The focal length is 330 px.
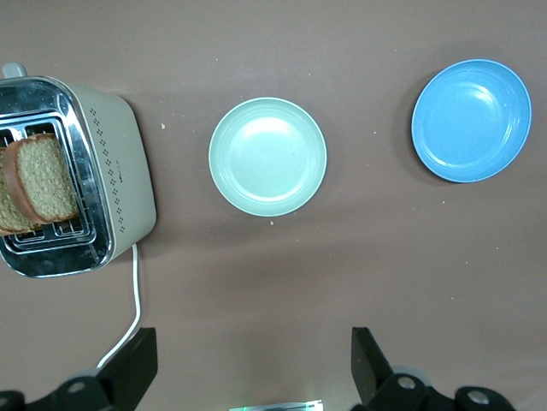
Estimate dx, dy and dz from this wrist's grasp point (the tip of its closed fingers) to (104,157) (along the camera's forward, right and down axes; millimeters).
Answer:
(267, -215, -130)

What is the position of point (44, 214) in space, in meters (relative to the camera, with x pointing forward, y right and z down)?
(0.387, -0.274, 0.006)

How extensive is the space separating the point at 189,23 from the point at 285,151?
260mm

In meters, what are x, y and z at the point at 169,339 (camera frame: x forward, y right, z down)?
(0.657, -0.213, 0.259)

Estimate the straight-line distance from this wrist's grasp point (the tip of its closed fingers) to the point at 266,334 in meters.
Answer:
0.523

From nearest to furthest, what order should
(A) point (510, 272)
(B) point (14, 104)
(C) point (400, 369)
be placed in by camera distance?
1. (B) point (14, 104)
2. (A) point (510, 272)
3. (C) point (400, 369)

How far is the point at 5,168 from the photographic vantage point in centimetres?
36.1

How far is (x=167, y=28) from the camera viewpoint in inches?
21.14

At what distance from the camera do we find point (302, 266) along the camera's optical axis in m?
0.623

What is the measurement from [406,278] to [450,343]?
0.172 m

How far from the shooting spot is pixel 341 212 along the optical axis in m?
0.601

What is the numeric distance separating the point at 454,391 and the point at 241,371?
442 mm

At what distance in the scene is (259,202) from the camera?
0.586 m

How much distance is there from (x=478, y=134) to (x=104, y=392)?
635 mm

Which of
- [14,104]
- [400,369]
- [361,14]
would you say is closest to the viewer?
[14,104]

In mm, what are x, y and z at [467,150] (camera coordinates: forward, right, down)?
(567, 329, -101)

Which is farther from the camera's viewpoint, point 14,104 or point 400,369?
point 400,369

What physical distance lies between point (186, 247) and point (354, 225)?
31.2 cm

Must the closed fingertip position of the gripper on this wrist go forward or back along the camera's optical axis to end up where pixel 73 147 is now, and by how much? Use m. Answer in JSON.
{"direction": "forward", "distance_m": 0.235}

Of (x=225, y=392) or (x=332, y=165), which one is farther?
(x=225, y=392)

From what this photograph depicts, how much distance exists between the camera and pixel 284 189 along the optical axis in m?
0.584

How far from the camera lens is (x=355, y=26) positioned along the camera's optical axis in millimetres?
535

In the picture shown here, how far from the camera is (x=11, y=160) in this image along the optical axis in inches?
14.21

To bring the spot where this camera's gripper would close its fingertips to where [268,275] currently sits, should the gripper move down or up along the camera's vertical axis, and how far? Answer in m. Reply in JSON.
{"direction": "down", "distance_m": 0.063}

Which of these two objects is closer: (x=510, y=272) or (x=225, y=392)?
(x=510, y=272)

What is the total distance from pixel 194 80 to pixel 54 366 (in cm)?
63.3

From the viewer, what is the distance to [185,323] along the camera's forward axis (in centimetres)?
64.9
